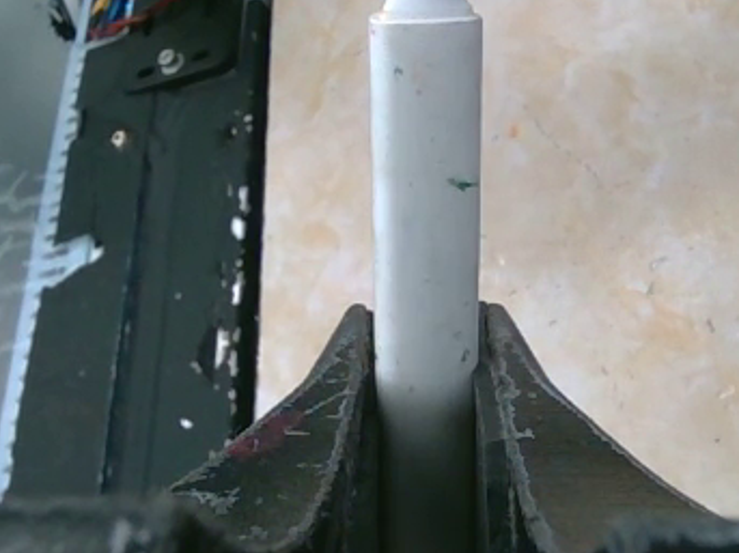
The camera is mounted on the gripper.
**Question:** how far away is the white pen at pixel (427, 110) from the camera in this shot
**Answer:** around 9.9 centimeters

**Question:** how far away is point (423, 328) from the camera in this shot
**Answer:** around 10.8 centimeters

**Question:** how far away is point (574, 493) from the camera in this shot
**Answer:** around 7.9 centimeters

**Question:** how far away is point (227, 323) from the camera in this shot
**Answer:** around 43.1 centimeters

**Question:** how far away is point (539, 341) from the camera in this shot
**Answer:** around 36.2 centimeters

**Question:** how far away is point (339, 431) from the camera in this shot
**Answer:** around 9.6 centimeters

